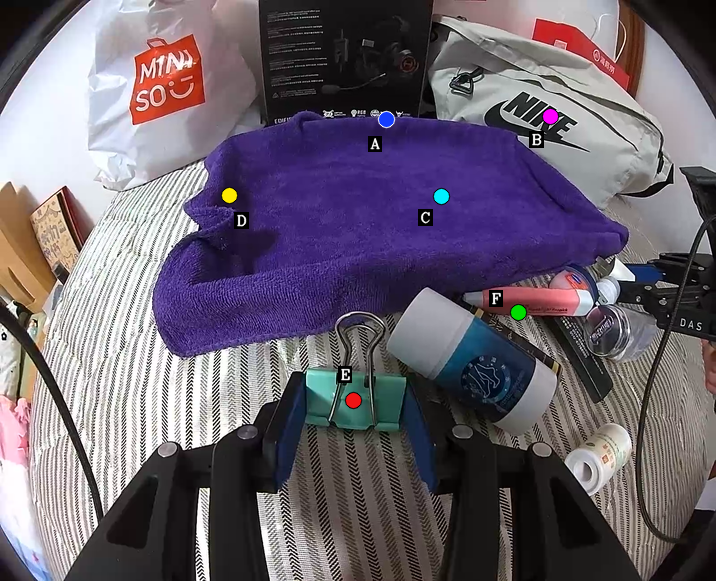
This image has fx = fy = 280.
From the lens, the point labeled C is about 20.7 centimeters away.
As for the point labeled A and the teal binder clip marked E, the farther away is the point labeled A.
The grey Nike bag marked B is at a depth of 20.9 centimeters.
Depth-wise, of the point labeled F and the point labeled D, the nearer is the point labeled F.
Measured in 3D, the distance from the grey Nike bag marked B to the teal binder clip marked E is 38.3 centimeters.
